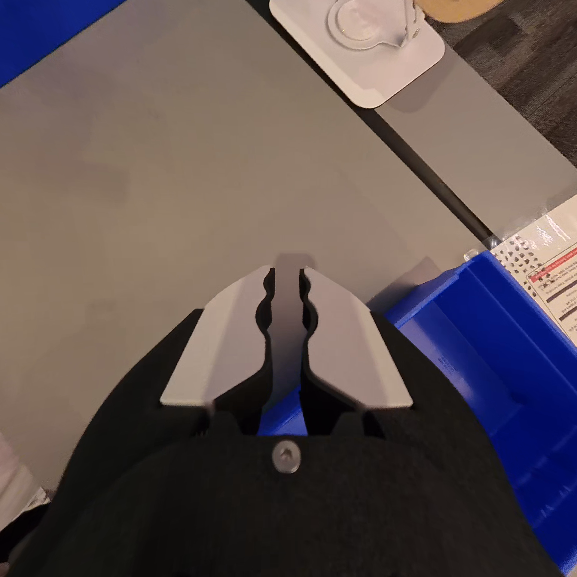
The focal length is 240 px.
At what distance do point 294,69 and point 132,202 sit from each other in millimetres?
285

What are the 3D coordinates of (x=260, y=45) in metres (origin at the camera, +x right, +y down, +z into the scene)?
(-0.039, -0.342, 0.340)

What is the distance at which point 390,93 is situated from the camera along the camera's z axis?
0.334 m

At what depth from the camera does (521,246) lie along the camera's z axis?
1.034 ft

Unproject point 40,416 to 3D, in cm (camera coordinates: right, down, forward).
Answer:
(-28.0, 14.4, 27.3)

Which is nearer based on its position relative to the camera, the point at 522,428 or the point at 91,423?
the point at 91,423

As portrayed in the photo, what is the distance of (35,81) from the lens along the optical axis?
322 mm

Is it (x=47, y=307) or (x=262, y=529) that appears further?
(x=47, y=307)

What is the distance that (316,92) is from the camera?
334 mm

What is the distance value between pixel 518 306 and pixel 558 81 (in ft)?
5.976

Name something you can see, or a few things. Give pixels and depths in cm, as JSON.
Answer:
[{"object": "white stand", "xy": [374, 71], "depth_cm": 33.6}, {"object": "printed sheet", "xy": [550, 275], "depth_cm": 31.2}, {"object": "blue bin", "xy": [483, 358], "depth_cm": 29.3}]

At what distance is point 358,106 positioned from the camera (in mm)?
334

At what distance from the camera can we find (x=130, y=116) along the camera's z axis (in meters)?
0.321

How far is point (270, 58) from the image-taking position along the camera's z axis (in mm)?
338

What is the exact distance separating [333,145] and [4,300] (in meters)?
0.449

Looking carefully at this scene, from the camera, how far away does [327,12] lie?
1.132 ft

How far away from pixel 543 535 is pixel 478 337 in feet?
0.541
